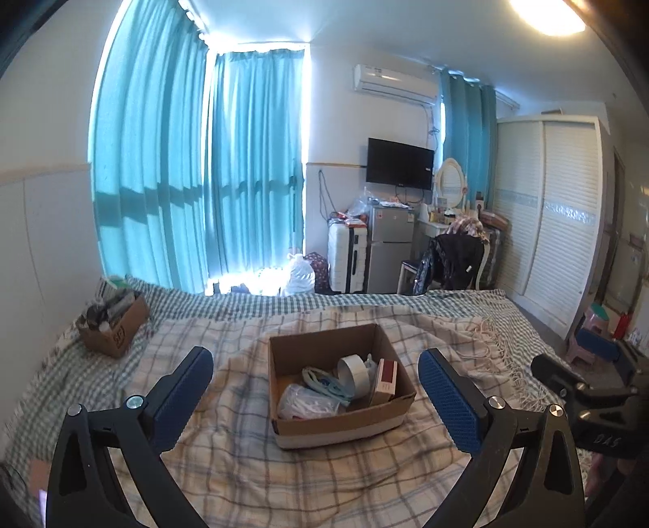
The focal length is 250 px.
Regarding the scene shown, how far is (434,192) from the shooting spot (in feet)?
7.35

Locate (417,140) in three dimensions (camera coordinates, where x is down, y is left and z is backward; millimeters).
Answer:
(-1397, -1045, -2102)

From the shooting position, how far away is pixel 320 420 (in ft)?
0.98

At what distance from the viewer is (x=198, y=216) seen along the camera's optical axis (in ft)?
6.31

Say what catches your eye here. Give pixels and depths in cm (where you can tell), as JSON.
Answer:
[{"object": "white tape roll", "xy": [355, 372], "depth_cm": 40.7}, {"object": "white suitcase", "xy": [347, 260], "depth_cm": 208.5}, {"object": "open cardboard box", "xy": [340, 425], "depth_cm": 31.0}, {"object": "small red-and-white carton", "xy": [385, 382], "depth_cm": 35.0}, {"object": "white wardrobe", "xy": [547, 211]}, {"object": "small fridge", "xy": [389, 247], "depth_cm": 210.9}]

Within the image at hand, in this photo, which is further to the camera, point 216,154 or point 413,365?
point 216,154

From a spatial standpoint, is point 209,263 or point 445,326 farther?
point 209,263

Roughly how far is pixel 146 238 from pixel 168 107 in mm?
871

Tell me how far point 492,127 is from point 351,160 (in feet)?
6.08

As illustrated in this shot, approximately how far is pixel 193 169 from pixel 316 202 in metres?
1.17

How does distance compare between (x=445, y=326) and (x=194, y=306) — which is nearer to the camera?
(x=445, y=326)

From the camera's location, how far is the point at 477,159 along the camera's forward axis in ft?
7.12

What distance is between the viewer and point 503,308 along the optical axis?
2.306 ft

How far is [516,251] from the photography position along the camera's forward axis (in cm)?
207.4

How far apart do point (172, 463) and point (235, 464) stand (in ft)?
0.35

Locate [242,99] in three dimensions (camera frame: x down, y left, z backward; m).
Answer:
(-1.706, 0.695, -1.872)

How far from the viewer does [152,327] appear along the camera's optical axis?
592 millimetres

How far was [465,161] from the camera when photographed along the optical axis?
2179mm
